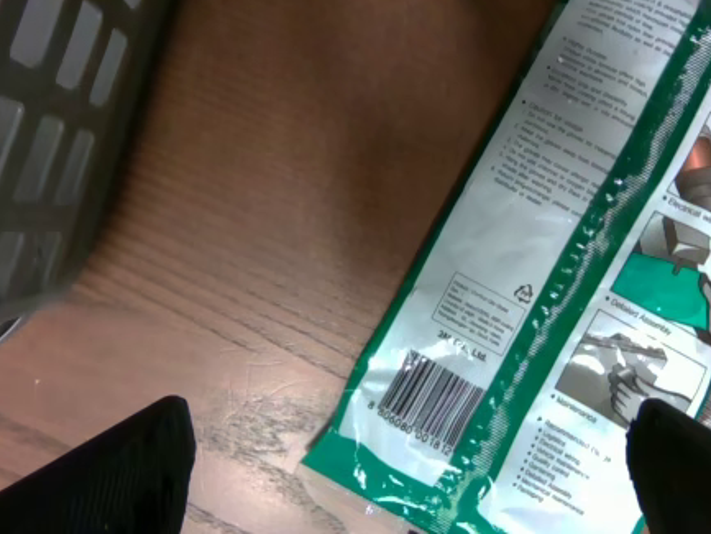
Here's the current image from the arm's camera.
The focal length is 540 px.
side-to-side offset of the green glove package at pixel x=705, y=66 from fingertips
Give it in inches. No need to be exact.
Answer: 5 inches to the right
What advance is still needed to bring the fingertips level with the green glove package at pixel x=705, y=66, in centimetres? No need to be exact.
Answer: 16 centimetres
